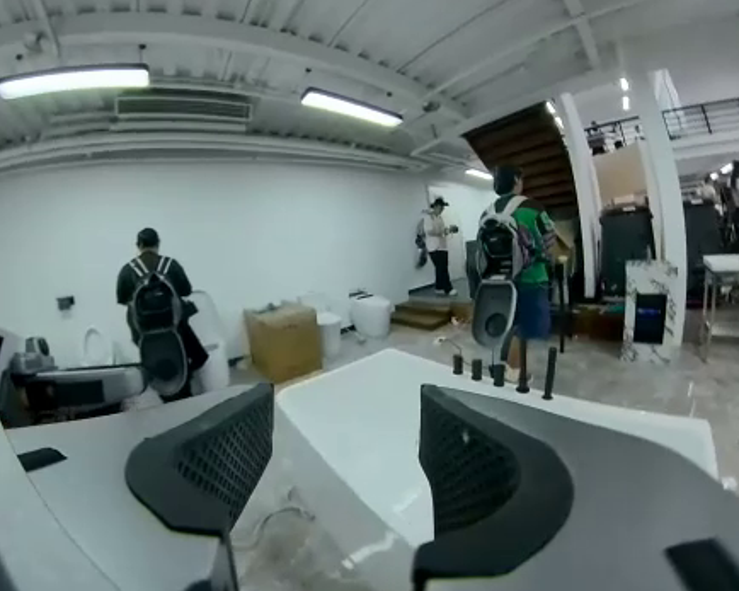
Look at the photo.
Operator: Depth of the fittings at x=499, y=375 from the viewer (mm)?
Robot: About 1006 millimeters
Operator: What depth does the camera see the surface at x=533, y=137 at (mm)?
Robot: About 2978 millimeters
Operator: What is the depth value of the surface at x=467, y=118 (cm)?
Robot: About 280.4 centimeters
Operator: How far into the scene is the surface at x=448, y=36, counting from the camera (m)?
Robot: About 1.534 meters
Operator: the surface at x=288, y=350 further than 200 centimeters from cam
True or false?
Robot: True
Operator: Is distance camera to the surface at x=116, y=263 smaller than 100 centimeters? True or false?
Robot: False
